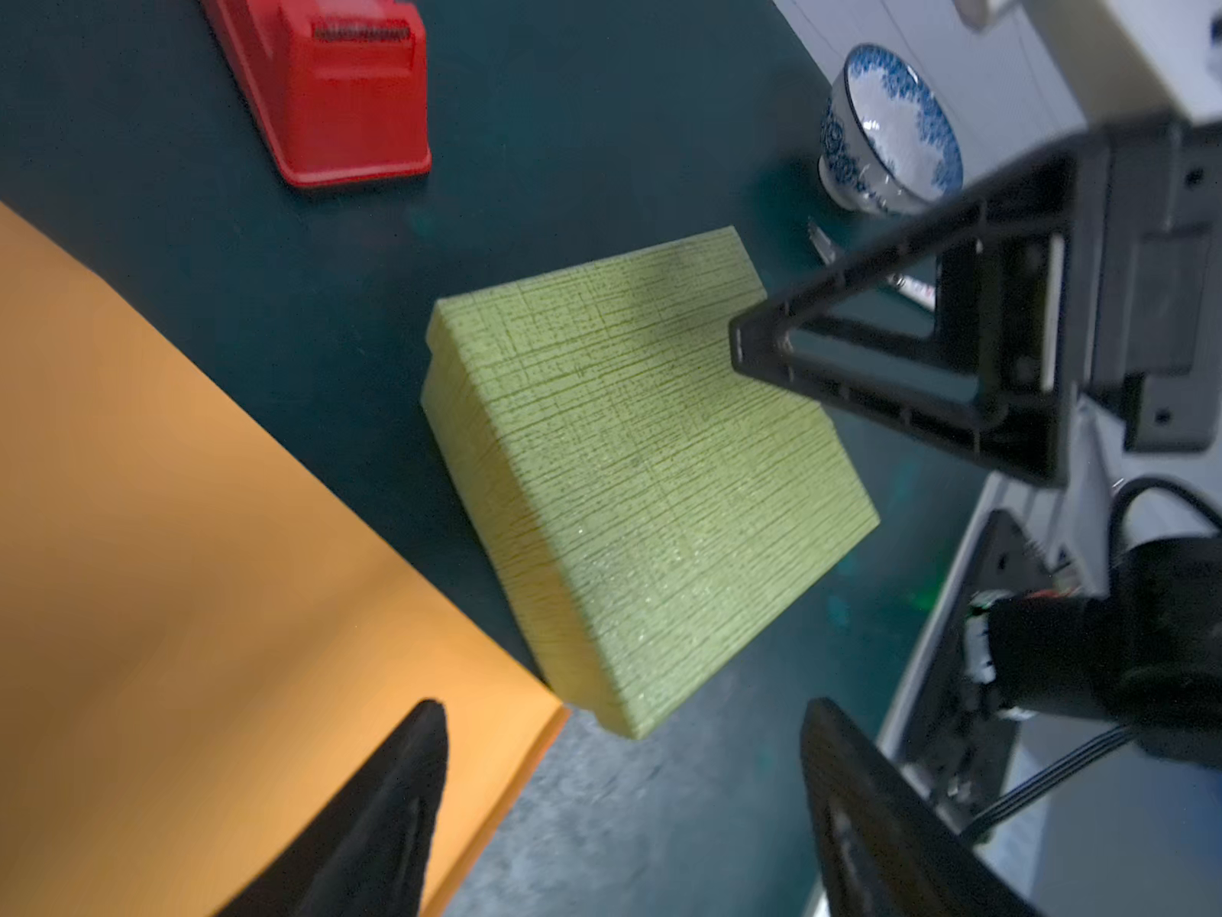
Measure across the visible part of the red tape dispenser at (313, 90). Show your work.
Physical span ~ 6.9 cm
Edges: (244, 94), (426, 86)
Span in the image = sqrt((426 - 244)**2 + (94 - 86)**2) = 182 px
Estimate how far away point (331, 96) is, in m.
0.182
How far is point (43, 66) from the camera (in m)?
0.183
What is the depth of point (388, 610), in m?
0.187
